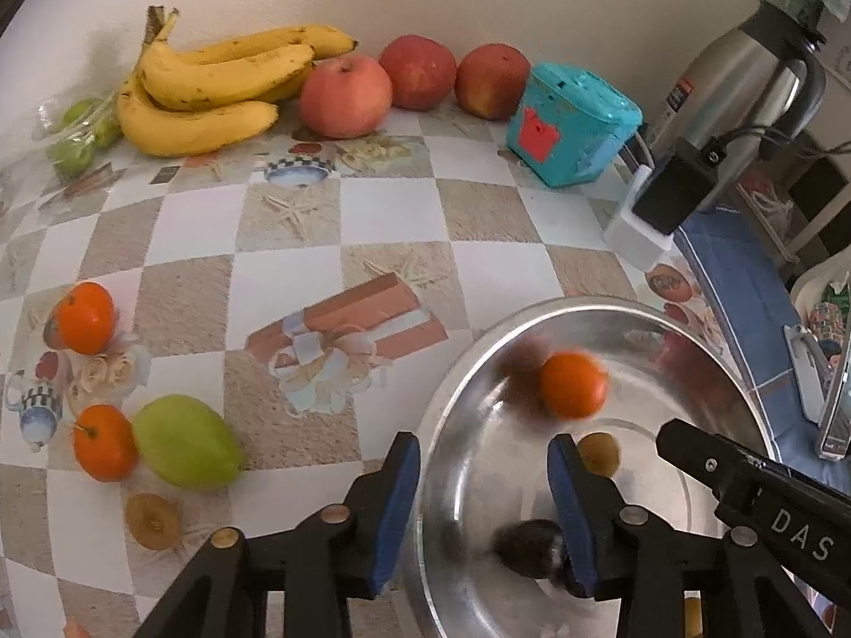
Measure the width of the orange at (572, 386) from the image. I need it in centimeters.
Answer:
3.5 centimeters
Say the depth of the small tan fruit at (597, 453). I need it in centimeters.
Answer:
17.6 centimeters
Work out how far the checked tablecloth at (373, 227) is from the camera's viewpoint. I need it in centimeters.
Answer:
22.1 centimeters
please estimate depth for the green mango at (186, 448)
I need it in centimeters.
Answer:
11.2 centimeters
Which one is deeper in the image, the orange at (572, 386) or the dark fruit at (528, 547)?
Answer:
the orange
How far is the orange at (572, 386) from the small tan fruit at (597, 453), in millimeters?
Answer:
36 millimeters
